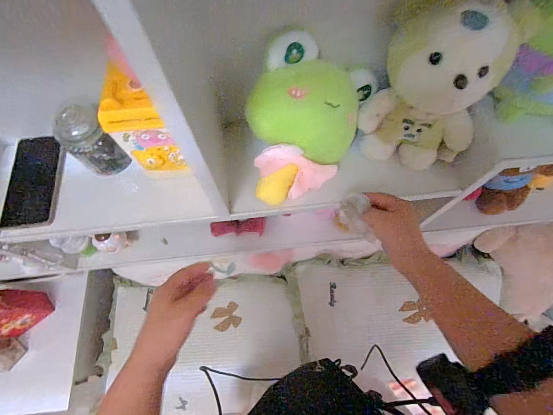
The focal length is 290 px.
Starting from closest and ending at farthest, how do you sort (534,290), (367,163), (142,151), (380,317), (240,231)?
(142,151) < (367,163) < (240,231) < (380,317) < (534,290)

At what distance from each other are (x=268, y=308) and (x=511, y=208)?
32.15 inches

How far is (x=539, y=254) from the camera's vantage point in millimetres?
987

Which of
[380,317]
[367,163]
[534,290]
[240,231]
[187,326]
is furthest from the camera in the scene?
[534,290]

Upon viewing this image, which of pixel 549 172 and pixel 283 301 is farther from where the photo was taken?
pixel 283 301

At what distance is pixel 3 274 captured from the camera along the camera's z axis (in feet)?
2.54

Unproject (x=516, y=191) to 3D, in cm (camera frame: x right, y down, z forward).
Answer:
(60.3, -4.0, 73.8)

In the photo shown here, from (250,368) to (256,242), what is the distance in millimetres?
460

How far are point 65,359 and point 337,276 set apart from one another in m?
1.02

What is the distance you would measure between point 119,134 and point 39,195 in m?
0.27

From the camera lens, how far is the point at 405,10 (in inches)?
14.60

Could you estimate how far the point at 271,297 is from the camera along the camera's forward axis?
43.17 inches

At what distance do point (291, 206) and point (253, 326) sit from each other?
2.493ft

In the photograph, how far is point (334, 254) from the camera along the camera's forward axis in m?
1.00

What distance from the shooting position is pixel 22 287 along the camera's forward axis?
2.930 feet

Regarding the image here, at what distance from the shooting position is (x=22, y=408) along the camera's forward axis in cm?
99.5

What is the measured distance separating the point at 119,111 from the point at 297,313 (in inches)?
36.19

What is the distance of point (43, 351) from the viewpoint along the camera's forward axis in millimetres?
1010

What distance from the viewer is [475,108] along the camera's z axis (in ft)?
1.39

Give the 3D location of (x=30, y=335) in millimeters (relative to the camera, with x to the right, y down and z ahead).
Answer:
(-811, 423, 969)

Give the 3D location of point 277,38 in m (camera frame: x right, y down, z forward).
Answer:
(0.001, -0.218, 0.380)

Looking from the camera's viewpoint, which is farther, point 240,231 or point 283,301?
point 283,301

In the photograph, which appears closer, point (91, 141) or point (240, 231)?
point (91, 141)
